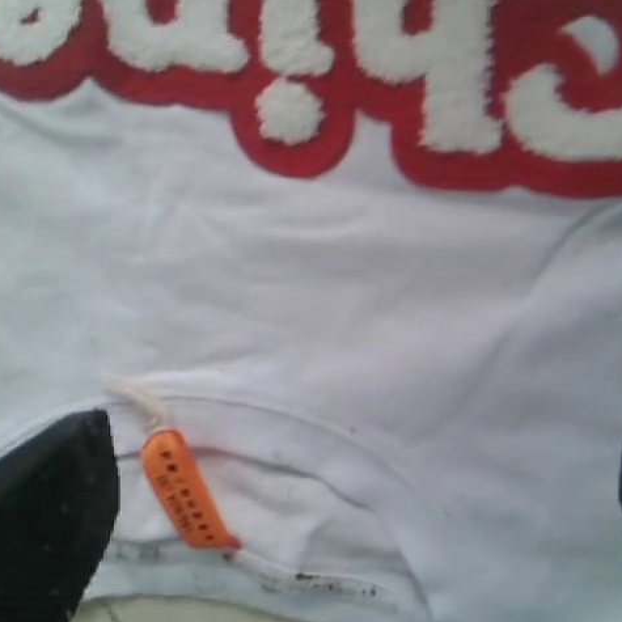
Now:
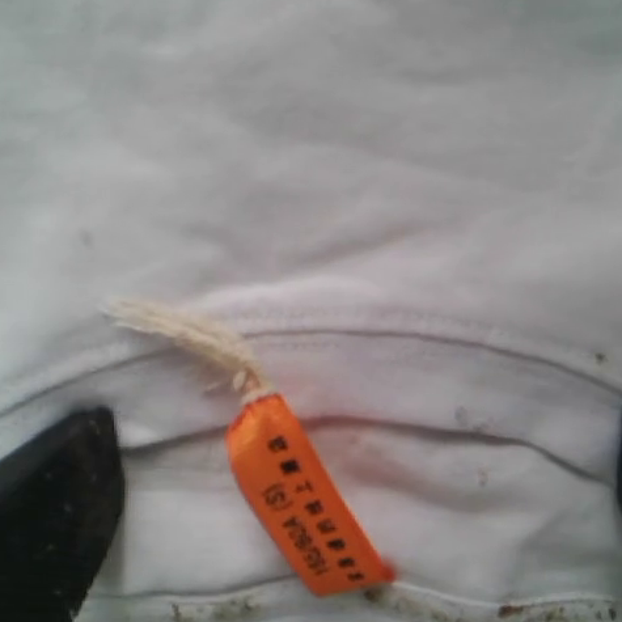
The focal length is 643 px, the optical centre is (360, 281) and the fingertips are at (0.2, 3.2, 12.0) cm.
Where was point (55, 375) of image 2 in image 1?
[68, 409]
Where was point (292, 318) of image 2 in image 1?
[188, 391]
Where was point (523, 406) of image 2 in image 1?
[311, 453]
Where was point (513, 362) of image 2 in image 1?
[306, 427]
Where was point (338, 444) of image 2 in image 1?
[215, 466]
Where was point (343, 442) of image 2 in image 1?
[217, 465]
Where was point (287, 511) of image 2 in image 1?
[170, 491]
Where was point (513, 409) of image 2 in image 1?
[306, 454]
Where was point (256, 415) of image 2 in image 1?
[156, 438]
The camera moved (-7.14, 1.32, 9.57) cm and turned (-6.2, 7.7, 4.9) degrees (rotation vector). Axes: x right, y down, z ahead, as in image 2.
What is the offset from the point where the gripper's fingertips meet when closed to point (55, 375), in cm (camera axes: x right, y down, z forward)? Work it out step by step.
In image 1: (68, 409)
Lens distortion: small
Corrected for the turn = (68, 409) rotated by (6.2, -7.7, -4.9) degrees = (-27, 374)
Shift in x = -27 - 55 = -82 px
Pixels from centre = -27 - 360 = -387 px
Depth = (focal length × move right - pixels from centre × move ahead) / shift = (643 × (-7.14) - (-387) × 9.57) / (-82) = (-4591.02 - (-3703.59)) / (-82) = -887.43 / (-82) = 10.8 cm
Right of the camera = (x - centre x) × depth / focal length = (55 - 360) × 10.8 / 643 = -5.1 cm
Down from the camera = (y - centre y) × depth / focal length = (375 - 281) × 10.8 / 643 = 1.6 cm
Offset = (right, down, depth) - fingertips = (-5.1, 1.6, 10.8) - (0.2, 3.2, 12.0) = (-5.3, -1.6, -1.2) cm
If I closed now, would that point be between the fingertips? no
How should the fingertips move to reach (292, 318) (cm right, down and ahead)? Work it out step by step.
In image 1: (188, 391)
Lens distortion: small
Corrected for the turn = (188, 391) rotated by (6.2, -7.7, -4.9) degrees = (102, 342)
Shift in x = 102 - 292 = -190 px
Pixels from centre = 102 - 360 = -258 px
Depth = (focal length × move right - pixels from centre × move ahead) / shift = (643 × (-7.14) - (-258) × 9.57) / (-190) = (-4591.02 - (-2469.06)) / (-190) = -2121.96 / (-190) = 11.2 cm
Right of the camera = (x - centre x) × depth / focal length = (292 - 360) × 11.2 / 643 = -1.2 cm
Down from the camera = (y - centre y) × depth / focal length = (318 - 281) × 11.2 / 643 = 0.6 cm
Offset = (right, down, depth) - fingertips = (-1.2, 0.6, 11.2) - (0.2, 3.2, 12.0) = (-1.4, -2.6, -0.8) cm
If I closed now, would that point be between the fingertips? no
